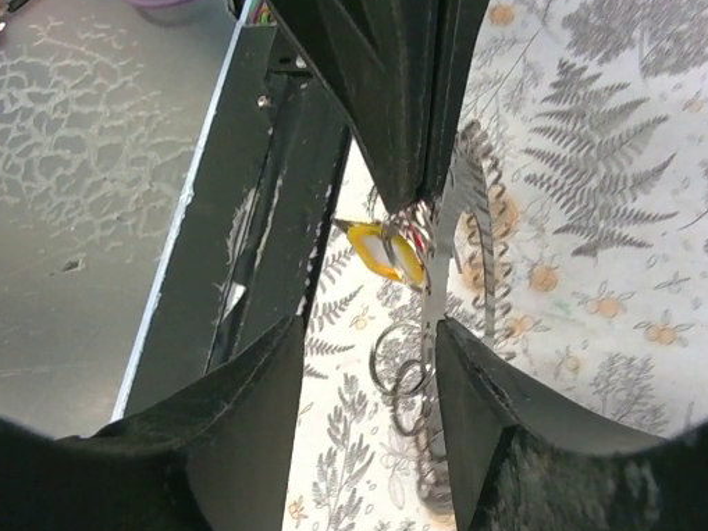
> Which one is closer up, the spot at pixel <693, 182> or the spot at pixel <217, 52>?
The spot at pixel <693, 182>.
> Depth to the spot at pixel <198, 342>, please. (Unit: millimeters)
405 millimetres.
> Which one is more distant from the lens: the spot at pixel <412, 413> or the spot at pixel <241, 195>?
The spot at pixel <241, 195>.
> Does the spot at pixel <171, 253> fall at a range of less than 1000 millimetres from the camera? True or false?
True.
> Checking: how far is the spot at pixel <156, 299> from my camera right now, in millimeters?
427 millimetres.
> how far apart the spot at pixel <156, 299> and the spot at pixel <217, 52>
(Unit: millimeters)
231 millimetres.
